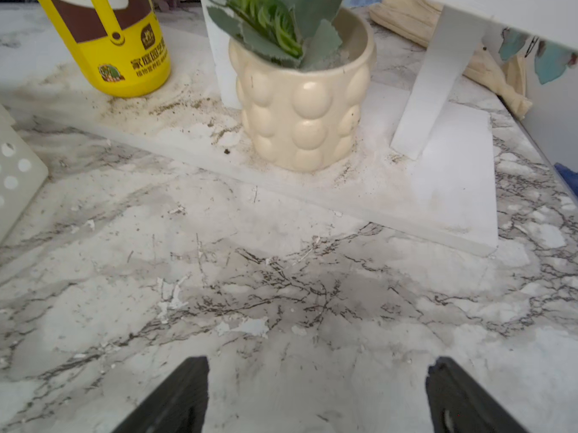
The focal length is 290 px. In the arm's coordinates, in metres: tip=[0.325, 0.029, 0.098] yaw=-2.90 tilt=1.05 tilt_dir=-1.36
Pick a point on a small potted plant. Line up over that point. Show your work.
Small potted plant: pixel (310, 138)
Spot straight below the gripper: (305, 395)
Offset right in the image ≈ -0.001 m
Offset up in the image ≈ 0.142 m
Image right, in the arm's axes = (cos(yaw), sin(yaw)) = (cos(-2.90), sin(-2.90)) = (-0.971, -0.239)
Image up, in the arm's axes = (-sin(yaw), cos(yaw)) = (0.239, -0.971)
Move = offset right × image right + offset up × image up = -0.001 × (-0.971, -0.239) + 0.142 × (0.239, -0.971) = (0.035, -0.138) m
Target = tip + move = (0.325, 0.029) + (0.035, -0.138) = (0.360, -0.109) m
Distance to move = √(0.035² + (-0.138)²) = 0.142 m
Already lined up (within 0.02 m)? 0.142 ≥ 0.02, so no
